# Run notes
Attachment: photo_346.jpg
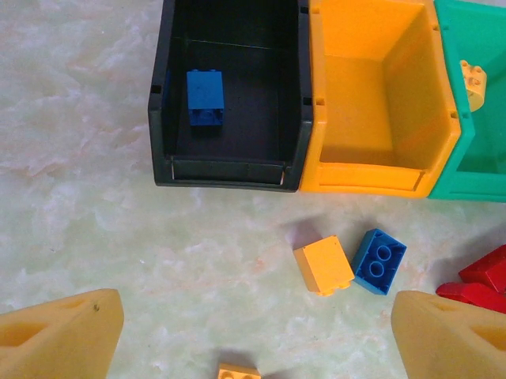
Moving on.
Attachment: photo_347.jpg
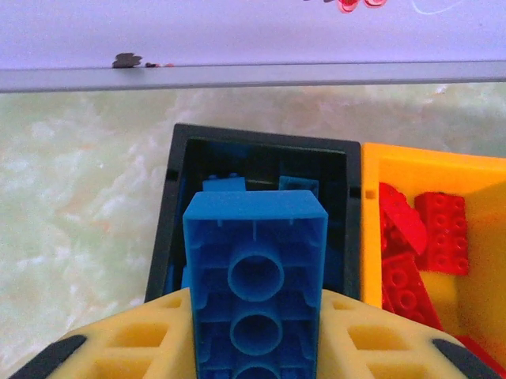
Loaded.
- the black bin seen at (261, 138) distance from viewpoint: 196mm
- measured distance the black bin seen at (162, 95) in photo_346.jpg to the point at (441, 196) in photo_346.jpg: 253mm
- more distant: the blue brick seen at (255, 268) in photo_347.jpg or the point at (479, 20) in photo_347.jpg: the point at (479, 20) in photo_347.jpg
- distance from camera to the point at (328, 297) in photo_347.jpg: 83mm
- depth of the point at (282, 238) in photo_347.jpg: 80mm
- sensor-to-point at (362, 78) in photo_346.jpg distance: 341mm
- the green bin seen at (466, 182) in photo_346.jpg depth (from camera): 275mm
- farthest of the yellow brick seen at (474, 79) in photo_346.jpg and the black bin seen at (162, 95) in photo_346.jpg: the yellow brick
